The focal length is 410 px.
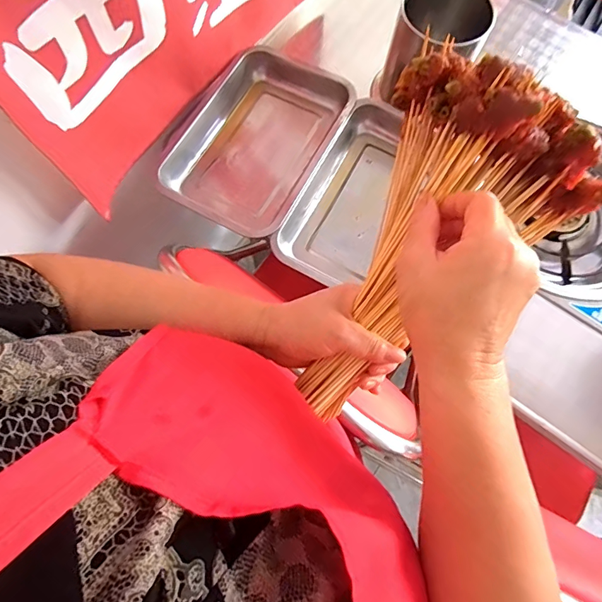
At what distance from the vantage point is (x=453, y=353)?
0.24m

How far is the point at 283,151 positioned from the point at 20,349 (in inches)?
21.79

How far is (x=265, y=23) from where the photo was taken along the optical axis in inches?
26.44

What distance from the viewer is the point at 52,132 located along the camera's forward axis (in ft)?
1.55

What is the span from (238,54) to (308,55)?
0.15 m

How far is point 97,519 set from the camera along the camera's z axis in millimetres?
176

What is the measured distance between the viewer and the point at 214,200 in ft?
2.15

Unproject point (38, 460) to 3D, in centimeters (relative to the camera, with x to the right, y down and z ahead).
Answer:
(-10.7, 6.4, 17.4)

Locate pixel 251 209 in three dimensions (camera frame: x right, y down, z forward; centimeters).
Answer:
(-8.0, -14.8, 65.3)

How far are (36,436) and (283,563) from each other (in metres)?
0.13

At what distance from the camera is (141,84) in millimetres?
552

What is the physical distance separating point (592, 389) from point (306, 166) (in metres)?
0.55

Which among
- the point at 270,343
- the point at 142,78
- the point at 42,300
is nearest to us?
the point at 42,300

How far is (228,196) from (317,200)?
145 mm

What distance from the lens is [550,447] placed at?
850 mm

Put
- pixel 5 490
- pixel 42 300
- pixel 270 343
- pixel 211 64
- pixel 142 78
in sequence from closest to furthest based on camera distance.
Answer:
pixel 5 490 → pixel 42 300 → pixel 270 343 → pixel 142 78 → pixel 211 64

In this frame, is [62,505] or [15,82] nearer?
[62,505]

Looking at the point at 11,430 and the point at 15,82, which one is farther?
the point at 15,82

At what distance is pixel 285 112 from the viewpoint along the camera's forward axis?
2.292ft

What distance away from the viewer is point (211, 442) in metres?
0.22

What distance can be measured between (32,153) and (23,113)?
0.273 feet

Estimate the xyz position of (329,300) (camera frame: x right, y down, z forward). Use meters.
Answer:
(0.023, -0.002, 0.336)

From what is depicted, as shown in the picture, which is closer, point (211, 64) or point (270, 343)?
point (270, 343)
